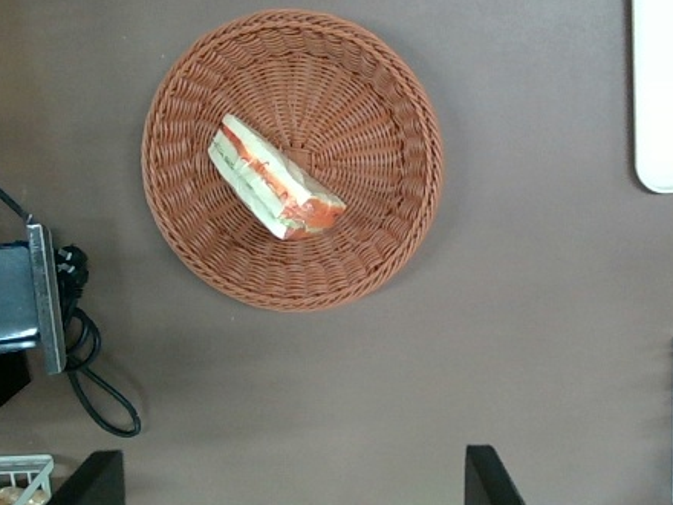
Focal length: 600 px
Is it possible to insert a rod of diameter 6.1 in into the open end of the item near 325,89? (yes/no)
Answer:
Yes.
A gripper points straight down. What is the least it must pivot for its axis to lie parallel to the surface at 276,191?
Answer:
49°.
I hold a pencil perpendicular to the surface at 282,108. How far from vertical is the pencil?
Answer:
1°.
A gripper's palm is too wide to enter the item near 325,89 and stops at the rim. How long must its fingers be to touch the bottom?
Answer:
1.7 in.
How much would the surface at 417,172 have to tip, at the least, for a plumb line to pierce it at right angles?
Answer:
57°.
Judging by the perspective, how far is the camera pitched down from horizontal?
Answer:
75°.
